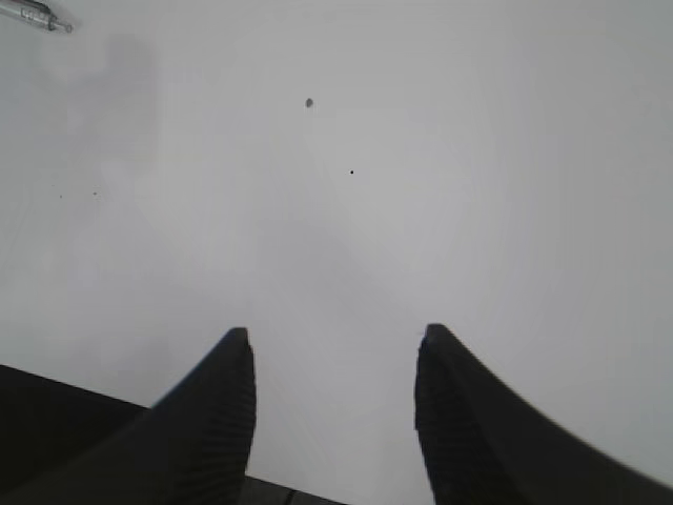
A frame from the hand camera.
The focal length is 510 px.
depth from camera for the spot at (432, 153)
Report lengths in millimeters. 377 millimeters or so.
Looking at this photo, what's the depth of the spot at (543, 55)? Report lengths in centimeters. 38.9 centimeters or so.
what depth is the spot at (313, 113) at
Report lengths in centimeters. The depth is 37.0 centimeters.
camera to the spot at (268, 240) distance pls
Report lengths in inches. Around 14.3 inches.
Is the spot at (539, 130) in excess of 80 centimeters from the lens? no
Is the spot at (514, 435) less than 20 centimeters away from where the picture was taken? yes
